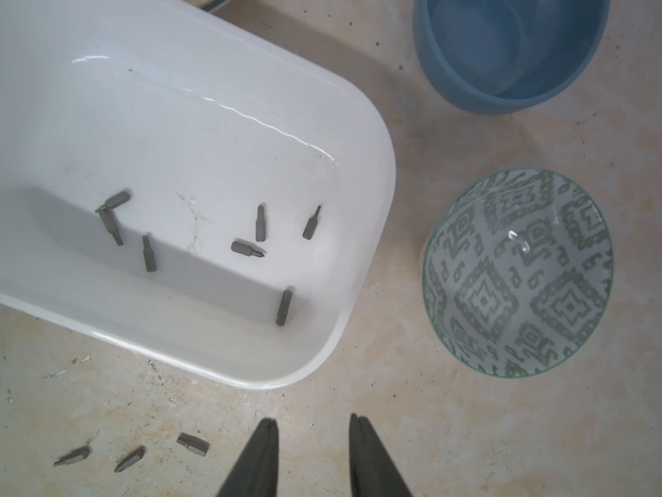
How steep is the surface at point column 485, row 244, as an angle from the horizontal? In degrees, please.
13

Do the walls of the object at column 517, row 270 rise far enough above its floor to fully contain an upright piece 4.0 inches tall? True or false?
False.

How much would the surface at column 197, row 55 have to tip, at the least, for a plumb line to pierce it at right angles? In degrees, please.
79

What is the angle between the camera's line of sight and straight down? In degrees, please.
7

